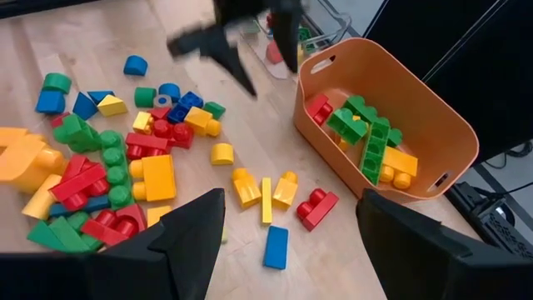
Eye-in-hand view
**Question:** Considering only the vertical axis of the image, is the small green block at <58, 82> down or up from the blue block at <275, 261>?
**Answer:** up

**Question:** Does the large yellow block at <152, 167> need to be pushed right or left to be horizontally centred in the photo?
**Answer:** right

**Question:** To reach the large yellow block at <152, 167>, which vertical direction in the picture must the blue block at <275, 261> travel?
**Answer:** up

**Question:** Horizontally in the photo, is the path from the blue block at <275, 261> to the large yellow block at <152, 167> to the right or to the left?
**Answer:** left

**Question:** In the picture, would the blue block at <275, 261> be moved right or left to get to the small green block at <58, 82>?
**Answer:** left

